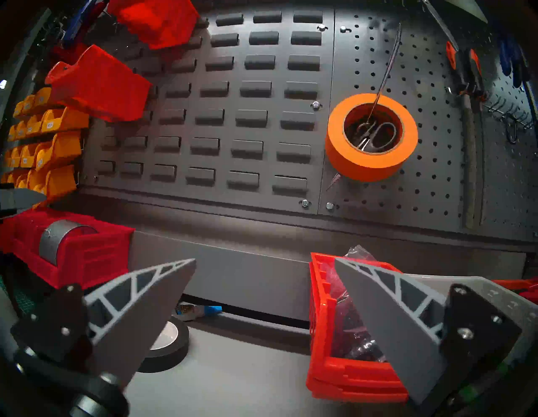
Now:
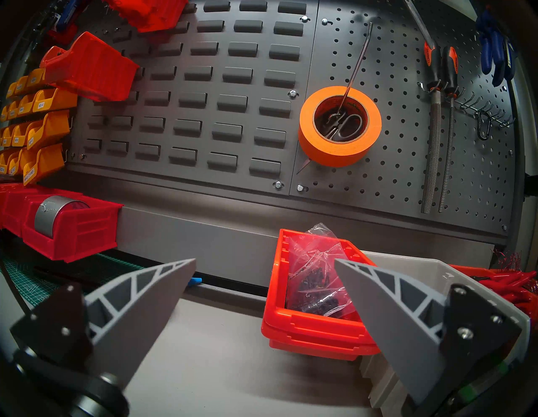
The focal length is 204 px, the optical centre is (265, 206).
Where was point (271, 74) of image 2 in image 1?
[291, 85]
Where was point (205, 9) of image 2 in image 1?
[218, 23]
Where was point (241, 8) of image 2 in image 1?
[255, 20]
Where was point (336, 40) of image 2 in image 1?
[357, 48]
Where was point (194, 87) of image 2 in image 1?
[210, 103]
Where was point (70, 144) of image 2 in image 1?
[82, 166]
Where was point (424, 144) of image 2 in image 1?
[459, 151]
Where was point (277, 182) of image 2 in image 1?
[304, 201]
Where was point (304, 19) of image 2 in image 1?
[322, 28]
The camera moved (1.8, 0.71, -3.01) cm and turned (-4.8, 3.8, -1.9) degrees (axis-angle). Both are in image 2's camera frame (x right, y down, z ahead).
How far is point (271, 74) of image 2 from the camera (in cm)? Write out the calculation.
In image 1: (291, 85)
Lens distortion: too large to triangulate
Depth by eye ≈ 32.2 cm
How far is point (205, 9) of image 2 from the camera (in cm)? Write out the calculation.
In image 1: (218, 23)
Lens distortion: too large to triangulate
Depth by eye ≈ 32.9 cm
